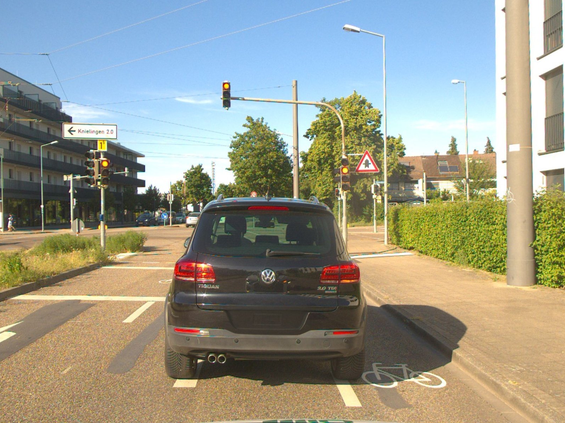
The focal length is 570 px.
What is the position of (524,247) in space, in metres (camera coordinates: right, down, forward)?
(4.56, 0.65, 10.78)

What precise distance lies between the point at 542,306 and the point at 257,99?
13.0 metres

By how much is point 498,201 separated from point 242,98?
9.77 m

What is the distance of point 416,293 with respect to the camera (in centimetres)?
1017

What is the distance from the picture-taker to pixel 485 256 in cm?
1342

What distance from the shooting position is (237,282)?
4.73 m

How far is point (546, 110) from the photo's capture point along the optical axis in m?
17.8

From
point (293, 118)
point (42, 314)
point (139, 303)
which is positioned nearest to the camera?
point (42, 314)

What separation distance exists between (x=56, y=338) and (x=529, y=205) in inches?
334

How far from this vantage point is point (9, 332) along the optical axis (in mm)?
7158

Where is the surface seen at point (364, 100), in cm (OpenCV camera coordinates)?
(756, -975, 5234)

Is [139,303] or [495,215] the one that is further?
[495,215]

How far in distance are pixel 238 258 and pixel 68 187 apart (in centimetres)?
7406

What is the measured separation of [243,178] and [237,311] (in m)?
63.1

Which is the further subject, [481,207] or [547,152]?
[547,152]

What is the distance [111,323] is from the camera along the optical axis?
789 cm

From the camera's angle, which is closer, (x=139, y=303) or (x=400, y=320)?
(x=400, y=320)

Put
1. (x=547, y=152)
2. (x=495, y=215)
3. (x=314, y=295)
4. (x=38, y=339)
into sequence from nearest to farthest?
(x=314, y=295)
(x=38, y=339)
(x=495, y=215)
(x=547, y=152)

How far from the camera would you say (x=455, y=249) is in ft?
50.2

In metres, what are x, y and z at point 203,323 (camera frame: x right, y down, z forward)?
(-0.65, 0.87, 4.66)

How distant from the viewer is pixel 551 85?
57.8 ft

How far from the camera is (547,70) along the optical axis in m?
17.4

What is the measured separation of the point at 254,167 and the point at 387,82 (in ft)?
143
